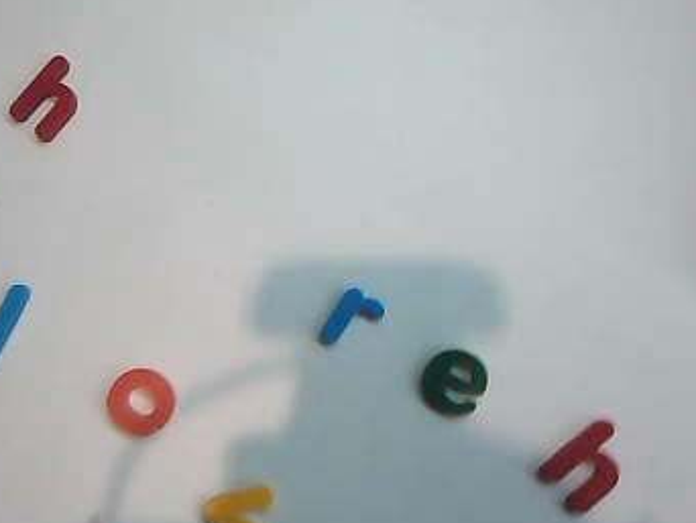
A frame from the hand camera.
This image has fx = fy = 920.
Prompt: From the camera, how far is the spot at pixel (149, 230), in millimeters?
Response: 354

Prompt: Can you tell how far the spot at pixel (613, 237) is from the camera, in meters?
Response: 0.37

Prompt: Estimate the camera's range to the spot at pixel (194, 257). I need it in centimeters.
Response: 35

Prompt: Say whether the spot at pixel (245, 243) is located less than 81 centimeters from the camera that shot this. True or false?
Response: true

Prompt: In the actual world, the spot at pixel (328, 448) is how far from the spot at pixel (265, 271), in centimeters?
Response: 7

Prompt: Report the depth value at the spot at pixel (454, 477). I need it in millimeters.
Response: 349

